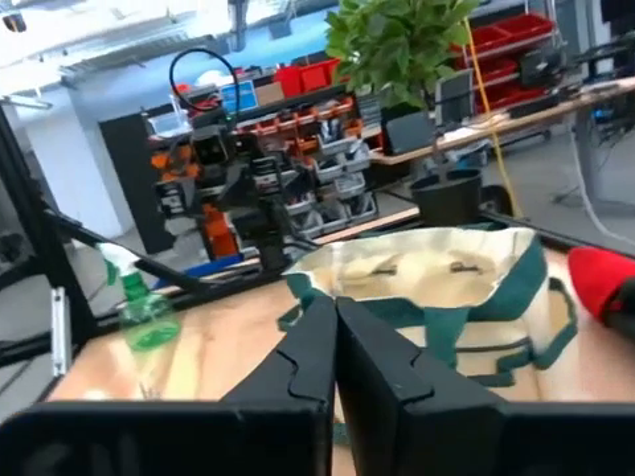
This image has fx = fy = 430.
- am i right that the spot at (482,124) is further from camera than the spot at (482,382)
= yes
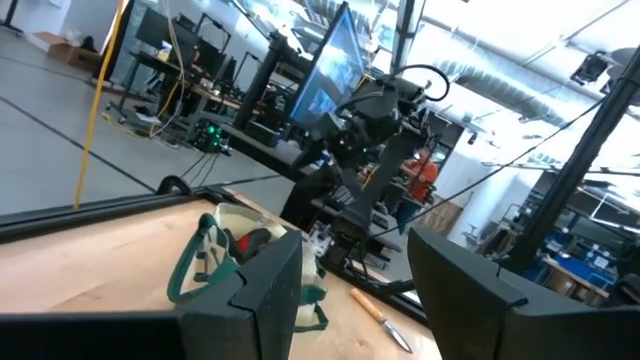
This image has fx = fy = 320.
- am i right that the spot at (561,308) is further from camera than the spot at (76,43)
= no
